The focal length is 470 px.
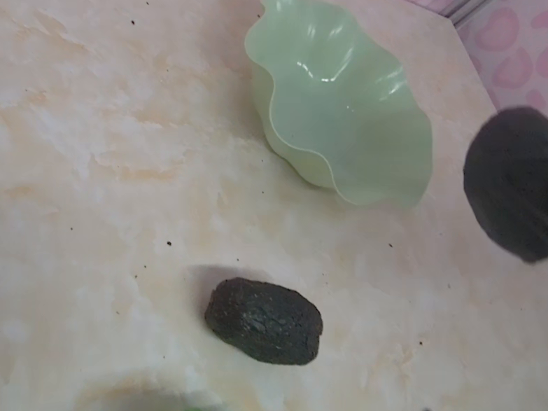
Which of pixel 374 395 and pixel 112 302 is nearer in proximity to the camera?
pixel 112 302

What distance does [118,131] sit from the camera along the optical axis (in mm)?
351

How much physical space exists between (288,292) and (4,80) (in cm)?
24.6

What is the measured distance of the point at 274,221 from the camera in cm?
41.9

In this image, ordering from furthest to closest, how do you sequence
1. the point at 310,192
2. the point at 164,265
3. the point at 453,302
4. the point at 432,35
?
the point at 432,35 → the point at 453,302 → the point at 310,192 → the point at 164,265

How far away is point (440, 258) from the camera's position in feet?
1.83

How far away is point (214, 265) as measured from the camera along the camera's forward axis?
35.9 centimetres

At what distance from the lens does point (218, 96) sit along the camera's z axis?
0.44 metres

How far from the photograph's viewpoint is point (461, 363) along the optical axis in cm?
50.4

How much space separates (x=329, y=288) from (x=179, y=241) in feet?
0.49

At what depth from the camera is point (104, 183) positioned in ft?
1.07

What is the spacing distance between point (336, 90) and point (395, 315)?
0.23 m

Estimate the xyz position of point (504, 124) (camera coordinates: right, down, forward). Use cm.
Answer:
(14.1, -4.9, 33.1)

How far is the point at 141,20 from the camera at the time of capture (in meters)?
0.41

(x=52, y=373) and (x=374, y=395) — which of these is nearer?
(x=52, y=373)

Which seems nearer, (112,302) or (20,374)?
(20,374)

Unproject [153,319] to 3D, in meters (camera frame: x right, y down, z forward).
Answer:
(-0.083, 0.071, 0.310)

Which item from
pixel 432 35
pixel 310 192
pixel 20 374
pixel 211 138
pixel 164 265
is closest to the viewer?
pixel 20 374

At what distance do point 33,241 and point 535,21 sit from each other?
2.869 ft

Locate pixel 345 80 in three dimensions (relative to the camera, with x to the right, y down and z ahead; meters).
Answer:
(0.073, -0.131, 0.539)

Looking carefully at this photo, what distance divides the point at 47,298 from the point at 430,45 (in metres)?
0.71

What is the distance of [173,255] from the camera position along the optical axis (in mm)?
340

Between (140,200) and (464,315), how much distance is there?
368 mm
